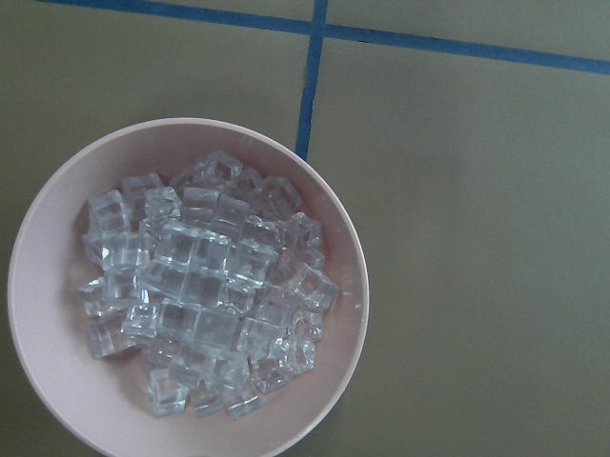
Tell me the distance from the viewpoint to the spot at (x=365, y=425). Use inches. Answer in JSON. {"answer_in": 13.5}
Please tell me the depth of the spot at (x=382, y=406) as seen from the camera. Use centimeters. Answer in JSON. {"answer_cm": 34.4}
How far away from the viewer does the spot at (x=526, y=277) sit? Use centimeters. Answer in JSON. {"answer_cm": 34.0}
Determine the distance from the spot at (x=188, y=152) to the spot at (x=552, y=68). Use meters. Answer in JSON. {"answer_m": 0.278}
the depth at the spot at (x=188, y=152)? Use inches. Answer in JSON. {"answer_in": 11.3}
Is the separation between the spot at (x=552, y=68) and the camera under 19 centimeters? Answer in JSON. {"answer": false}
